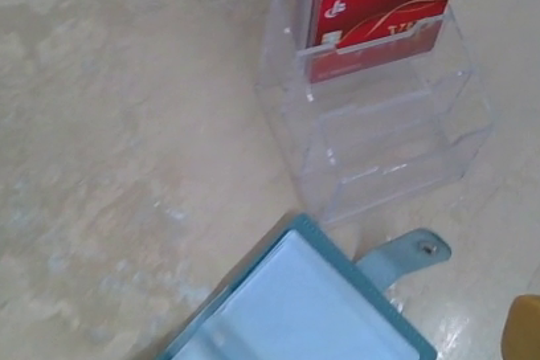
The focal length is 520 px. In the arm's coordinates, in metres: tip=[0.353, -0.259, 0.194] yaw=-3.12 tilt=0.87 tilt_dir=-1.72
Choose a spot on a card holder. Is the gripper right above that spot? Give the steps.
Card holder: at (270, 356)
Spot straight below the gripper: (171, 340)
Offset right in the picture ≈ 0.049 m
Offset up in the picture ≈ -0.006 m
Picture right, in the arm's axes = (cos(yaw), sin(yaw)) = (cos(-3.12), sin(-3.12)) = (-1.000, -0.022)
Picture up, in the arm's axes = (-sin(yaw), cos(yaw)) = (0.022, -1.000)
Move = offset right × picture right + offset up × picture up = 0.049 × (-1.000, -0.022) + (-0.006) × (0.022, -1.000) = (-0.049, 0.005) m
Target = tip + move = (0.353, -0.259) + (-0.049, 0.005) = (0.304, -0.254) m
Distance to move = √((-0.049)² + 0.005²) = 0.049 m
Lined up (within 0.02 m)? 0.049 ≥ 0.02, so no
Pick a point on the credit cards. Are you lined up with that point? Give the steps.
Credit cards: at (383, 5)
Spot straight below the gripper: (171, 340)
Offset right in the picture ≈ 0.093 m
Offset up in the picture ≈ 0.159 m
Picture right, in the arm's axes = (cos(yaw), sin(yaw)) = (cos(-3.12), sin(-3.12)) = (-1.000, -0.022)
Picture up, in the arm's axes = (-sin(yaw), cos(yaw)) = (0.022, -1.000)
Move = offset right × picture right + offset up × picture up = 0.093 × (-1.000, -0.022) + 0.159 × (0.022, -1.000) = (-0.090, -0.161) m
Target = tip + move = (0.353, -0.259) + (-0.090, -0.161) = (0.263, -0.420) m
Distance to move = √((-0.090)² + (-0.161)²) = 0.184 m
Lined up (within 0.02 m)? 0.184 ≥ 0.02, so no
